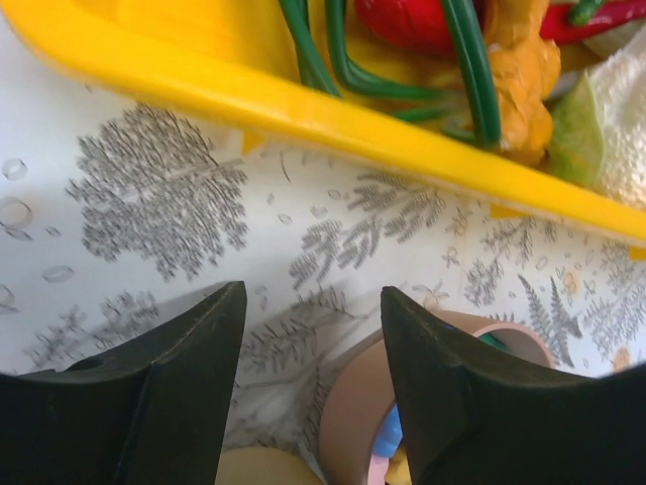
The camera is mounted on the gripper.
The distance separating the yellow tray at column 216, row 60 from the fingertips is 3 in.
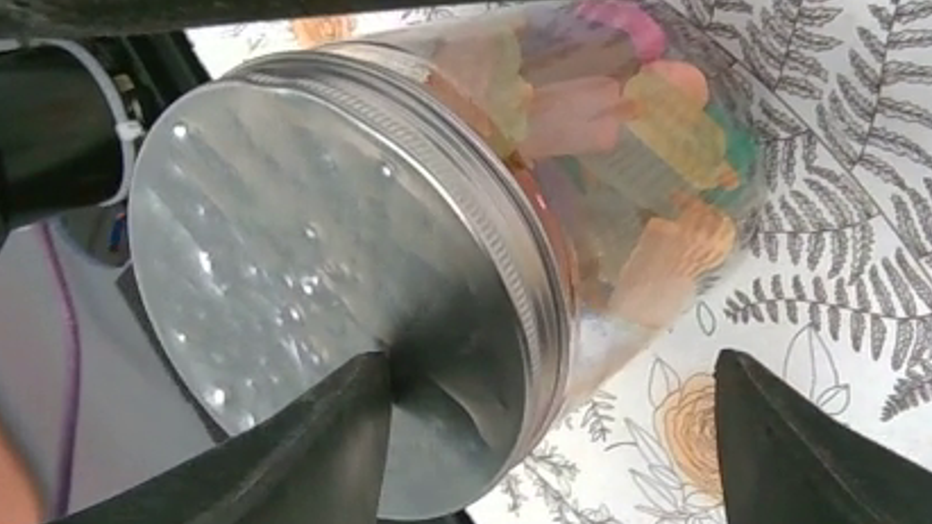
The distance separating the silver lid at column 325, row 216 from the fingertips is 2 in.
